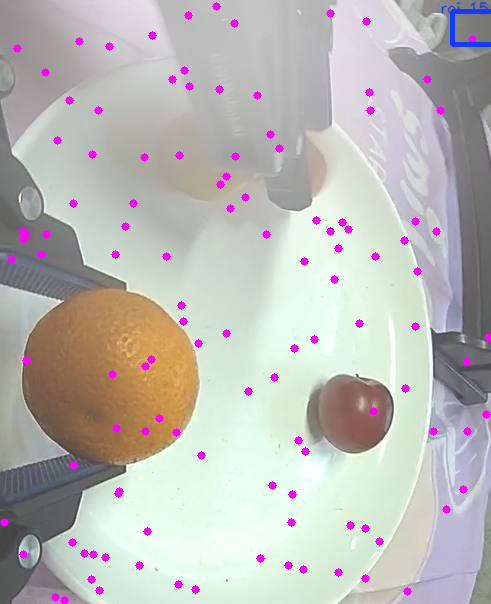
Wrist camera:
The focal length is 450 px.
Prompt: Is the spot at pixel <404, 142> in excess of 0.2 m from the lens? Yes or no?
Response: yes

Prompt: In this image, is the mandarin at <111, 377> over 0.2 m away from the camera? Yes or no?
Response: no

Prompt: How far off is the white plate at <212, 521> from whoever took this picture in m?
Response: 0.167 m

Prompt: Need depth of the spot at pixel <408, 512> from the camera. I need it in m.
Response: 0.252 m

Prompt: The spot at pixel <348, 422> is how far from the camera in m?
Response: 0.200 m

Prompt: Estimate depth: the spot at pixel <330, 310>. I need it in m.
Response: 0.245 m

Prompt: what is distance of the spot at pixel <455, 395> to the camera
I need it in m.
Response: 0.348 m

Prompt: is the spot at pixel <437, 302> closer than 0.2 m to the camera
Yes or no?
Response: no

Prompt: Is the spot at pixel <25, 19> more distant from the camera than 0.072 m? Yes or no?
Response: yes

